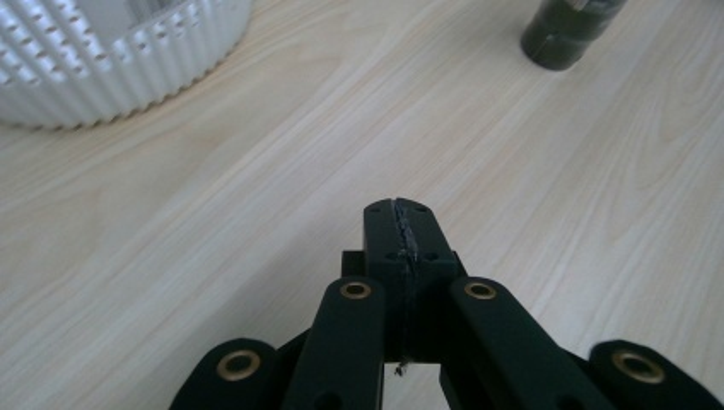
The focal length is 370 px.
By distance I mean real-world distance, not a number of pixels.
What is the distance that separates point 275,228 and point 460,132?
10.8cm

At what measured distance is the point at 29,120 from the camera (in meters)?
0.153

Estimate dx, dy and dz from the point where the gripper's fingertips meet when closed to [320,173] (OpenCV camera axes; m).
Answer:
(-0.029, -0.022, 0.060)

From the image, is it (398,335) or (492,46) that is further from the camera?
(492,46)

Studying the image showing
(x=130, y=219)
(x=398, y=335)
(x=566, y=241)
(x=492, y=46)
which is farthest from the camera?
(x=492, y=46)

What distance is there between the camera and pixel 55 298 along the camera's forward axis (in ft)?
0.449

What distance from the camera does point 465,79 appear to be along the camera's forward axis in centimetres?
21.3

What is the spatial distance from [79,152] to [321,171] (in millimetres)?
106

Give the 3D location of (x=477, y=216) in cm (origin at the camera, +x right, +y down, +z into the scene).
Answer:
(5.5, 0.5, 17.7)

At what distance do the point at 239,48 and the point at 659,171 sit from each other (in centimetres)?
24.1

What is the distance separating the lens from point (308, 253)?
158 millimetres

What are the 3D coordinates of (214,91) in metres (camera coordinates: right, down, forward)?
(-0.074, -0.057, 0.185)

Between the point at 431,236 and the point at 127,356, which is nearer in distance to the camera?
the point at 431,236

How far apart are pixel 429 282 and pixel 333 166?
0.345ft

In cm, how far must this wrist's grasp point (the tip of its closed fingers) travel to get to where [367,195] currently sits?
6.1

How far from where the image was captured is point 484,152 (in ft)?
0.632

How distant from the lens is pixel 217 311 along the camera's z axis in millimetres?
143

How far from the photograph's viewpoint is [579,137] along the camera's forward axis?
20.7 centimetres

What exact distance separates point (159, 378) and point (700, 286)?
0.795ft

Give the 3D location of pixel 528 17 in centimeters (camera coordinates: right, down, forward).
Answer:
(11.1, -12.5, 24.5)

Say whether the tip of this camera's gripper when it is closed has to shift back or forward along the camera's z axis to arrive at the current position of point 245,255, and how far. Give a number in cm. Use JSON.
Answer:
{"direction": "forward", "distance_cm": 4.0}

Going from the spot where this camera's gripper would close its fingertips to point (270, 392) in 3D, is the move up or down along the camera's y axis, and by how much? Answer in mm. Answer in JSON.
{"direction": "down", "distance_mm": 20}

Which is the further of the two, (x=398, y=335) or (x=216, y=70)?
(x=216, y=70)

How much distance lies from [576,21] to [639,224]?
0.373ft

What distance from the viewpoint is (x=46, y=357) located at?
12.9 centimetres

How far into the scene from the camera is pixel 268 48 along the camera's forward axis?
0.202 meters

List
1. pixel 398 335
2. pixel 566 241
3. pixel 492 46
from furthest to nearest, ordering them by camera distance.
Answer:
pixel 492 46
pixel 566 241
pixel 398 335
